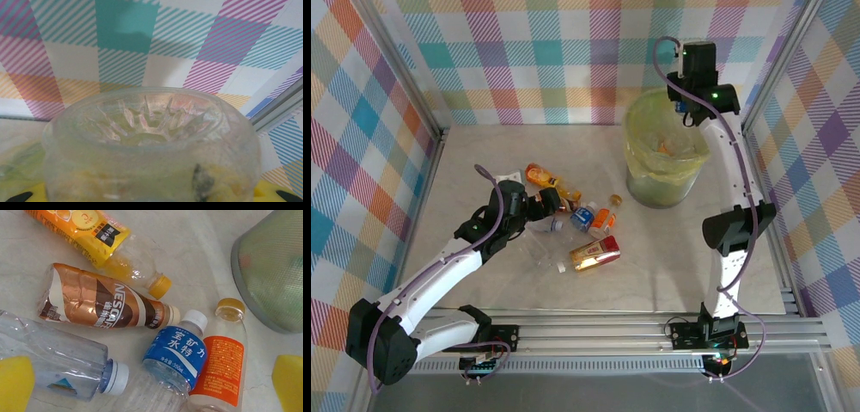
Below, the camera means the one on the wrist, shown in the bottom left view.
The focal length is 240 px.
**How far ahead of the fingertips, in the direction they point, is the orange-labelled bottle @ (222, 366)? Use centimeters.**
13.3 cm

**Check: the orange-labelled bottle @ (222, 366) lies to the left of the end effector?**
No

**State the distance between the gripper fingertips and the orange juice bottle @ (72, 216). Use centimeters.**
21.5 cm

